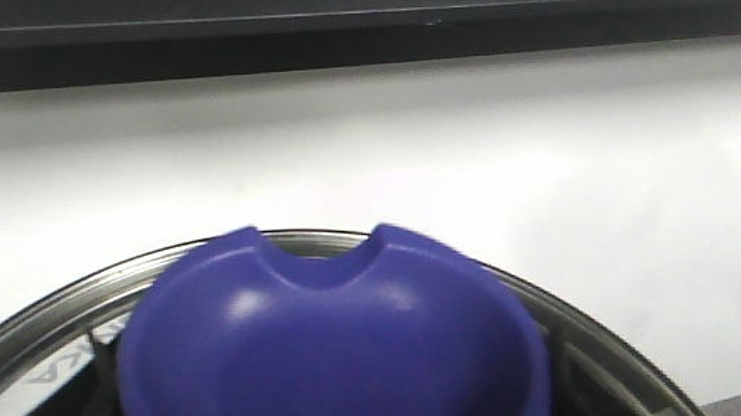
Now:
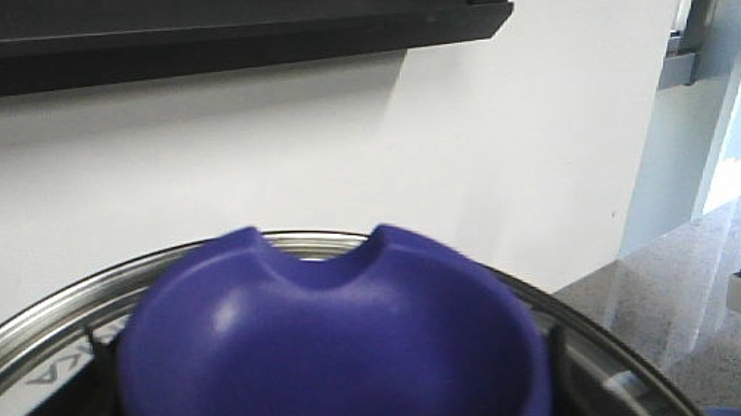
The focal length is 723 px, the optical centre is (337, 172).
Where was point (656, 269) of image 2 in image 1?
out of view
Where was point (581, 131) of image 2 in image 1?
out of view
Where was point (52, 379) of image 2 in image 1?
on the gripper
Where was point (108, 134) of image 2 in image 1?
[520, 100]
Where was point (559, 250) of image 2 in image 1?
out of view
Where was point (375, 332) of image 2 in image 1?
moved
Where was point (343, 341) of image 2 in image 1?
moved
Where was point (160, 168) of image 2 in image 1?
[561, 137]
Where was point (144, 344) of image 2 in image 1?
on the gripper
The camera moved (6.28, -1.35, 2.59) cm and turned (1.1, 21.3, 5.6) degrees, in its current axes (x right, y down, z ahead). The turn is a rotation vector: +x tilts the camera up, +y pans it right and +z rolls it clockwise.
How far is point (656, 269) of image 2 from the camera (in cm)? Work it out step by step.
Match in image 1: out of view, so can't triangulate
Estimated depth: about 82.4 cm
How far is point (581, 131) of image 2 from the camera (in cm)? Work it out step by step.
Match in image 1: out of view, so can't triangulate
Estimated depth: about 68.3 cm
